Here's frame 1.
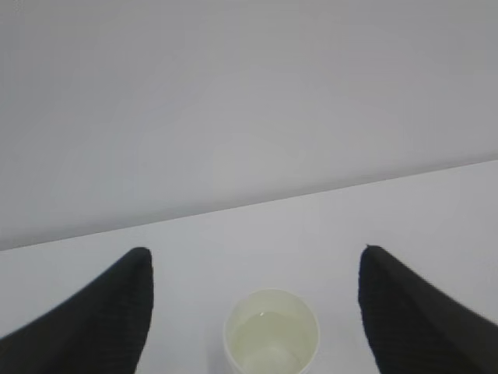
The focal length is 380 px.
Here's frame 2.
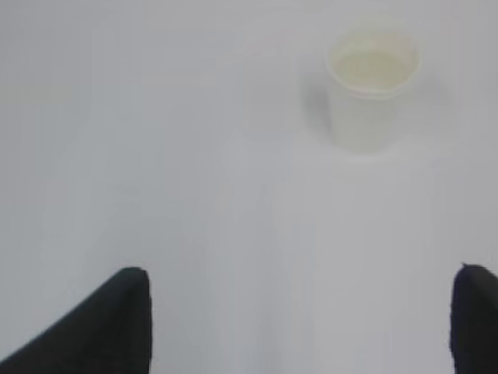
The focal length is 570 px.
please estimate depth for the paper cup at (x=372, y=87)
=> About 0.45 metres
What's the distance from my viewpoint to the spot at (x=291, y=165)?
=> About 0.46 metres
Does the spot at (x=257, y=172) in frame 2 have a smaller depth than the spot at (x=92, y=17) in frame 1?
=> No
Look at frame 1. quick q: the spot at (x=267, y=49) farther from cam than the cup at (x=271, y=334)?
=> Yes
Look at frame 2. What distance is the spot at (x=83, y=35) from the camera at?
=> About 0.57 metres
